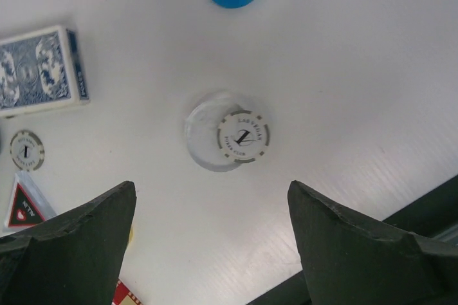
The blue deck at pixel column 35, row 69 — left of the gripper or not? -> Yep.
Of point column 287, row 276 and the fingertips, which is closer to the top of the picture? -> The fingertips are nearer the top of the picture than point column 287, row 276.
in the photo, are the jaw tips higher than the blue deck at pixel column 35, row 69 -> Nope.
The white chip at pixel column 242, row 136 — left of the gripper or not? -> Nope.
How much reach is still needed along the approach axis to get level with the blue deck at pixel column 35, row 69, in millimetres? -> About 126 mm along the axis.
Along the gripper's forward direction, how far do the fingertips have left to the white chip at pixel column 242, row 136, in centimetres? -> Still 6.2 cm.
